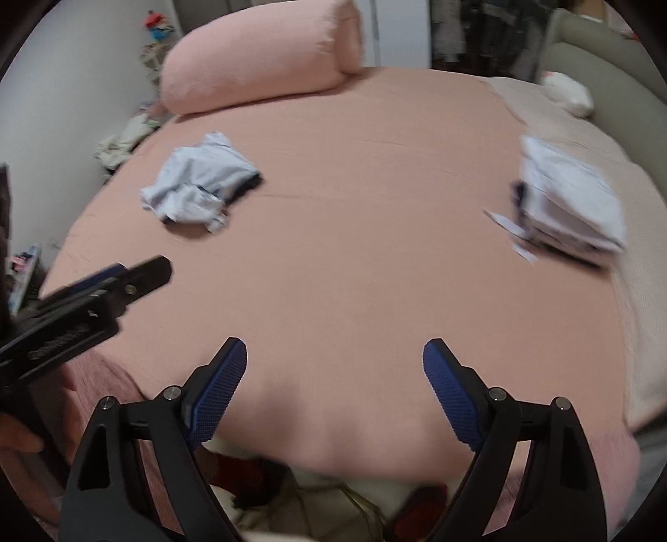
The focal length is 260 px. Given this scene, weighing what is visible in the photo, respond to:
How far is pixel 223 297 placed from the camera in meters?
0.29
